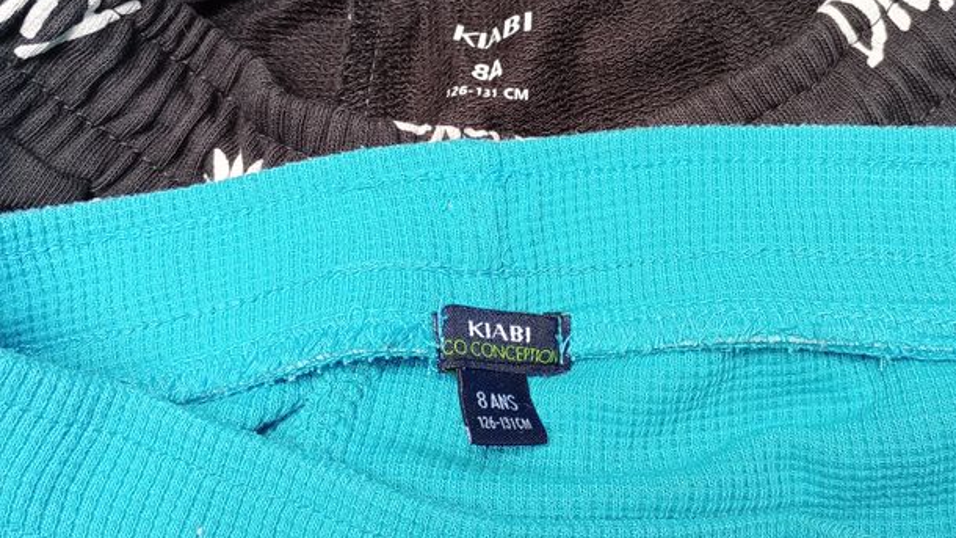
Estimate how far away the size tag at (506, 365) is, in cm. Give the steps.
Opposite edges: (500, 309), (500, 447)
Physical size ~ 3.2 cm
Size in pixels = 447 - 309 = 138 px
Focal length ~ 1180 px
Distance from the camera = focal length * physical size / size in pixels = 1180 * 3.2 / 138 = 27.4 cm
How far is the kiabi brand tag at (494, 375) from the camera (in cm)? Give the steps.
Opposite edges: (502, 310), (502, 447)
Physical size ~ 3.2 cm
Size in pixels = 447 - 310 = 137 px
Distance from the camera = focal length * physical size / size in pixels = 1180 * 3.2 / 137 = 27.6 cm
